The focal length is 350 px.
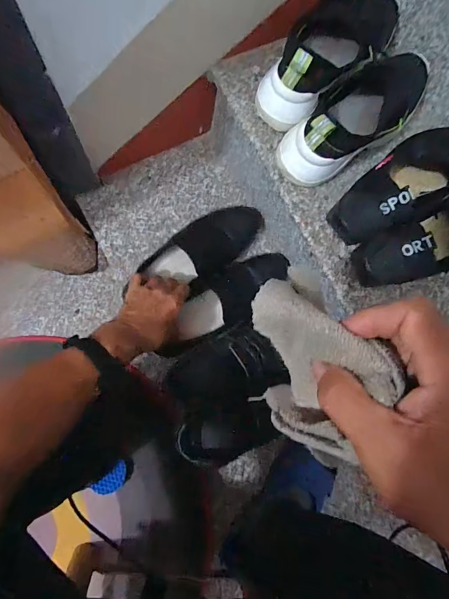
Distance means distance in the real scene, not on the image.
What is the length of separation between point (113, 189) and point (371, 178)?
0.431 m

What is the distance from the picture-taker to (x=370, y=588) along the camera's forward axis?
47.6cm

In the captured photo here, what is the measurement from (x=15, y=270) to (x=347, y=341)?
750 mm

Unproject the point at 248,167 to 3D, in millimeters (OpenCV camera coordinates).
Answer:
(42, -230, 608)

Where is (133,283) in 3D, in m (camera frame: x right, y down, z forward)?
(-0.131, -0.023, 0.504)

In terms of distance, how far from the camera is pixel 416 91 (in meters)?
0.499

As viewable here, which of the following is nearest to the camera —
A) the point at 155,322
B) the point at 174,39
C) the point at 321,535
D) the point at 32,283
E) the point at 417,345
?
the point at 417,345

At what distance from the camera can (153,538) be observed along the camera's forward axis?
69.5 centimetres

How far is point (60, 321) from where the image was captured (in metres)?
0.739

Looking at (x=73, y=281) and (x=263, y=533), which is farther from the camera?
(x=73, y=281)

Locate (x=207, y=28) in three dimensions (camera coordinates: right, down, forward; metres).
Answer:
(-0.032, -0.499, 0.643)

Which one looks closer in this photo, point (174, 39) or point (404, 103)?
point (404, 103)

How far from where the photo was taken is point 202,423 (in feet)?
1.876

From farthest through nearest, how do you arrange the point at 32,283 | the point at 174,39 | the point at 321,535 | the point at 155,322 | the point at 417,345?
the point at 32,283, the point at 174,39, the point at 321,535, the point at 155,322, the point at 417,345

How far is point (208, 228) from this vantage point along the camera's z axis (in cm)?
60.5

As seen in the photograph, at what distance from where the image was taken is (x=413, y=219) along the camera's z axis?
425 millimetres

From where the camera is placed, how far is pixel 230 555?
21.81 inches

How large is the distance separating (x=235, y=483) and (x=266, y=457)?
0.216 feet

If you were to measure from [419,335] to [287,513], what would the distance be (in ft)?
1.664

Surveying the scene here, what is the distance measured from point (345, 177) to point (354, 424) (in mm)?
435

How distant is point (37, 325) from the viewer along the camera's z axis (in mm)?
729

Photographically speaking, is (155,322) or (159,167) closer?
(155,322)

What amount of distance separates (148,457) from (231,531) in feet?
0.771
